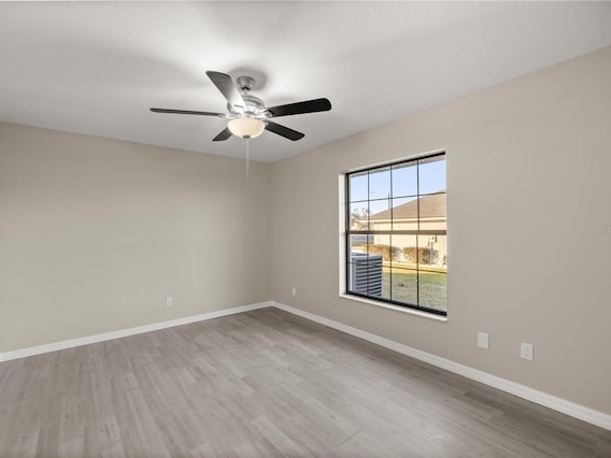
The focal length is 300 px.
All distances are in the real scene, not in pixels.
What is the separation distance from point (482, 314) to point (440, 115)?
6.19ft

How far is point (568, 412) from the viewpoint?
2.23 metres

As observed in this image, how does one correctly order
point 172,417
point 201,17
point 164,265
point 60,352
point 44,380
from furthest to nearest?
point 164,265
point 60,352
point 44,380
point 172,417
point 201,17

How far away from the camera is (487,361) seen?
2.65m

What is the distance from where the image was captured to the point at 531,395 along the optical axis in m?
2.40

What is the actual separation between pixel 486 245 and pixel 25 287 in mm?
4733

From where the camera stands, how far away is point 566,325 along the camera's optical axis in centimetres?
225

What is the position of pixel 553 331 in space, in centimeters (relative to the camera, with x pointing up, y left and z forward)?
(-77, -185, 231)

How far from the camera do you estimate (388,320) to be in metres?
3.45

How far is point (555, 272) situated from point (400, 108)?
1917 mm

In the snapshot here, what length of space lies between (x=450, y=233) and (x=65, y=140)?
4.40 metres

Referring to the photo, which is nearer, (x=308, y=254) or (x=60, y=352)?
(x=60, y=352)

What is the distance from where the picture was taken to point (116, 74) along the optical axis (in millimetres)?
2262

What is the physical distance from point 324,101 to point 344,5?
549 mm

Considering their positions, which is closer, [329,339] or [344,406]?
[344,406]

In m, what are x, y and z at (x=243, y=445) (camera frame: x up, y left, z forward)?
(-1.38, 0.40, 1.90)

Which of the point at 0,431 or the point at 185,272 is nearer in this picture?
the point at 0,431

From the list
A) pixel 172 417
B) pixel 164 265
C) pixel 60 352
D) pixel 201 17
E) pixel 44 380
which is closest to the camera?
pixel 201 17

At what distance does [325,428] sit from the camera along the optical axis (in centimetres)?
208

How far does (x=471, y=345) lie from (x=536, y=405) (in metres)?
0.57

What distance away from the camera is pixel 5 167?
10.3ft

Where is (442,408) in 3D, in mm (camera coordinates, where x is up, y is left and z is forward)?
(-1355, -1034, 2313)

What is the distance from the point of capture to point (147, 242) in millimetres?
4078
